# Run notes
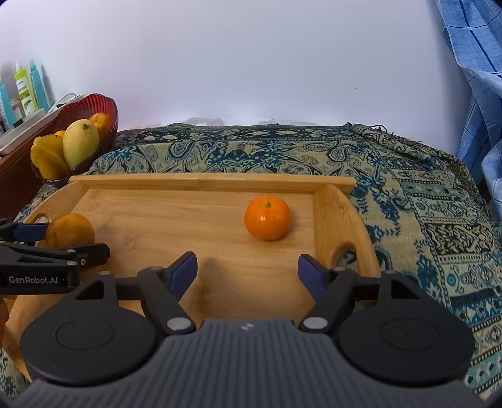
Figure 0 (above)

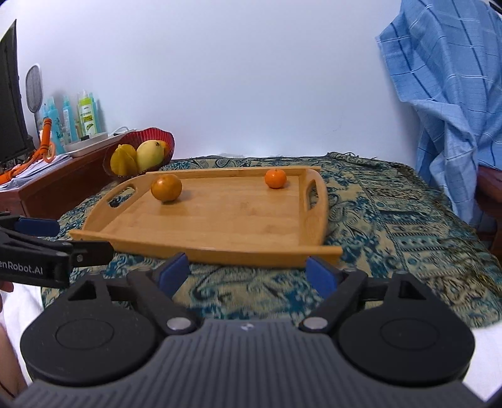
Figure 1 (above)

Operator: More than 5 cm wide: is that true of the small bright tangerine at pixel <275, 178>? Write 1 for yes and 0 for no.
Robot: 0
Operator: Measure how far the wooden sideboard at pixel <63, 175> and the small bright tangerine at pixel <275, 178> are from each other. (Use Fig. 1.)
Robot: approx. 54.0 cm
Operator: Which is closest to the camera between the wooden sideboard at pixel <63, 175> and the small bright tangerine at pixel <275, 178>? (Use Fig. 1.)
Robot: the small bright tangerine
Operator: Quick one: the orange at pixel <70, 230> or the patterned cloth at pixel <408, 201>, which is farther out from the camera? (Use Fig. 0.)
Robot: the patterned cloth
